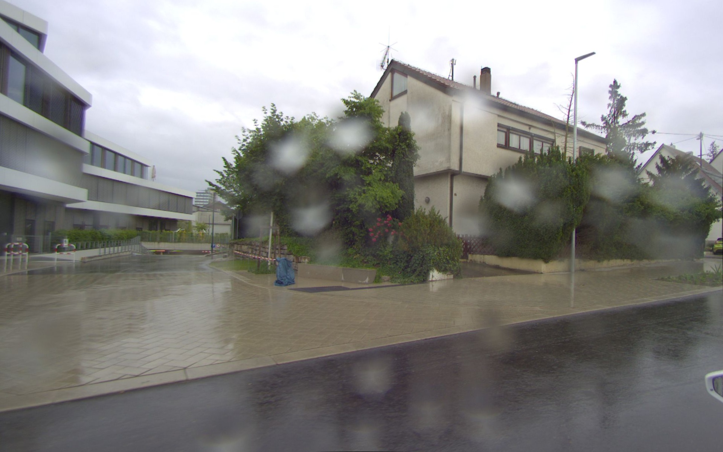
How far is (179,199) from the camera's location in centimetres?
6782

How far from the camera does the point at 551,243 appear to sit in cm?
1344

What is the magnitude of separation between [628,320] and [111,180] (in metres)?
58.2

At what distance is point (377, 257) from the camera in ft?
40.3

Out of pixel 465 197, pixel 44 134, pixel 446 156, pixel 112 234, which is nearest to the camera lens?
pixel 446 156

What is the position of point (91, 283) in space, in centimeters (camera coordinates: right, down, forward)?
(-732, 140, 994)

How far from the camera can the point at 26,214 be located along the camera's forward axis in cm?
2921

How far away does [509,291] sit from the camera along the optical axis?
13.9m

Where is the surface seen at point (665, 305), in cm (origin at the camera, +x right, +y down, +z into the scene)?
(1412, 345, 1737)

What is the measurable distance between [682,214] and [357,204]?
16548 millimetres

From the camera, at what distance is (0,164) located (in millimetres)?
23178

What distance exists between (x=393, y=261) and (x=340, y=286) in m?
1.84

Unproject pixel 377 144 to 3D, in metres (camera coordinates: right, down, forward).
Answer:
(0.46, -2.78, 12.76)

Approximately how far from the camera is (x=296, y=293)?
13.3 meters

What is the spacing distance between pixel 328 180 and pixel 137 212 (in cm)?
5342

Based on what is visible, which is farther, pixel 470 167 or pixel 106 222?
pixel 106 222

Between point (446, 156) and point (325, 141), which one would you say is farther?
point (446, 156)

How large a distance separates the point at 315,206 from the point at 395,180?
16.0ft

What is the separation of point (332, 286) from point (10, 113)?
27.2 meters

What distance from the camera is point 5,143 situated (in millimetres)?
23906

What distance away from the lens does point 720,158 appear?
4630cm

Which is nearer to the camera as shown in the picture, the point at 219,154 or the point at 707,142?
the point at 219,154

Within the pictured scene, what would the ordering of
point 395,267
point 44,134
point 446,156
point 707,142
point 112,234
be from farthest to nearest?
point 707,142 > point 112,234 > point 44,134 > point 446,156 > point 395,267
